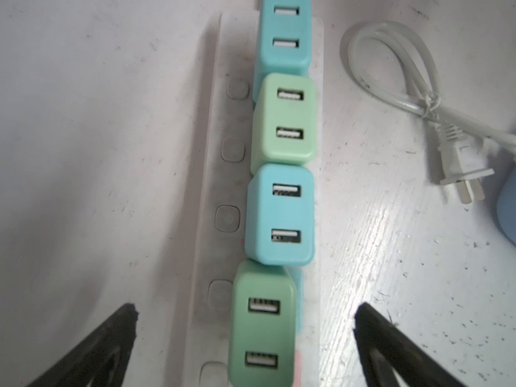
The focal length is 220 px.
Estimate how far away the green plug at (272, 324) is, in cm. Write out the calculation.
Real size ≈ 2.4 cm
Edges: (232, 322), (295, 326)
Size in the image = √((295 − 232)² + (326 − 322)²) = 63 px
Depth = focal length × real size / size in the image = 220 × 2.4 / 63 = 8.4 cm
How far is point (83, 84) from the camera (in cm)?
18.0
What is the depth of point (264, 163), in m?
0.099
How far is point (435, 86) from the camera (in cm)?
17.7
